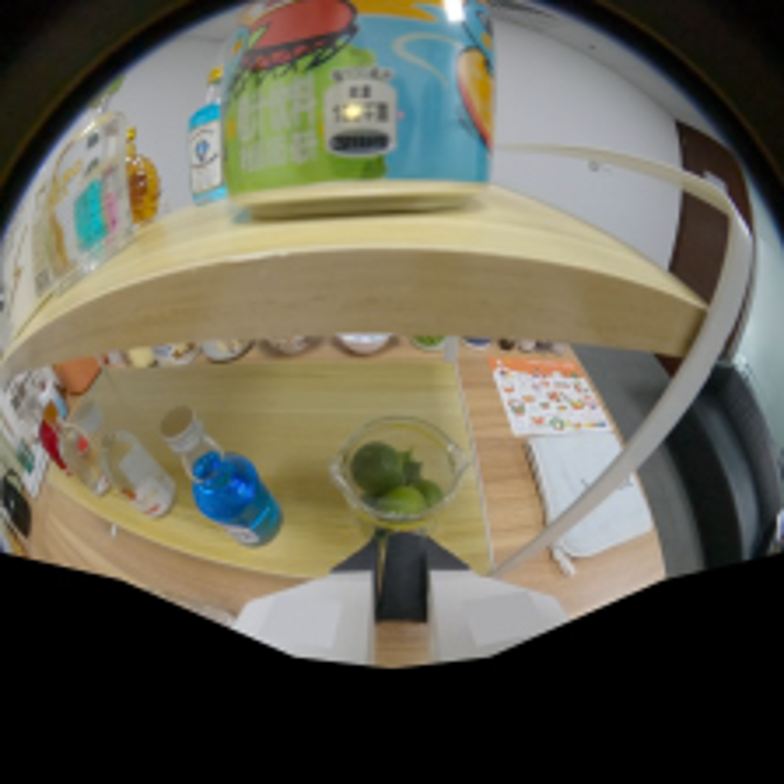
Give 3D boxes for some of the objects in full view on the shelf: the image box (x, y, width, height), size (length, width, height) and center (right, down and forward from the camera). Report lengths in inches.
blue liquid bottle: [161, 406, 123, 140], [1.4, 1.0, 3.9], [-3.1, 2.0, 5.2] in

